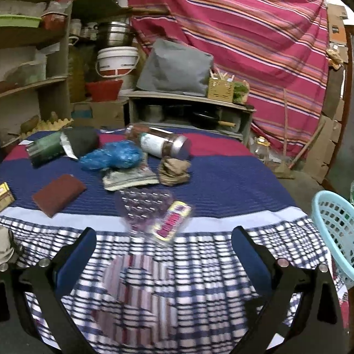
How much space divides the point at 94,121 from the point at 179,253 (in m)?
0.898

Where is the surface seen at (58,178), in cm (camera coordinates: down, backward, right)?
(0.3, -23.8, -20.3)

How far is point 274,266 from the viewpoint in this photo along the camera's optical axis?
65mm

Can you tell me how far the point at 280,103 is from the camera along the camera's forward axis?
1197mm

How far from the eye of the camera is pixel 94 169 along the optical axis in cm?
27.5

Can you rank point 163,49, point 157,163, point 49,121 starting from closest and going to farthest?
1. point 157,163
2. point 49,121
3. point 163,49

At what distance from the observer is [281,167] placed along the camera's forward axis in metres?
1.348

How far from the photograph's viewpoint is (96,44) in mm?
825

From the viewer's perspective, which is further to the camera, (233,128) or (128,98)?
(233,128)

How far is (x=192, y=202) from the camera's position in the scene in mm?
247

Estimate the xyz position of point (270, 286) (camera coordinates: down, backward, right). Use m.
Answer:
(0.050, -0.056, 0.045)

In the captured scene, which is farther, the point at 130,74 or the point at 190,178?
the point at 130,74

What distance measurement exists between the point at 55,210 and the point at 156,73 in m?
1.042

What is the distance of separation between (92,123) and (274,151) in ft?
4.915

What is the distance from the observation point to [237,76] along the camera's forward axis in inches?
43.12

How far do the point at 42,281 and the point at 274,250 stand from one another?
23.0 cm

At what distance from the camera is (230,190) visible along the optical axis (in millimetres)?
273
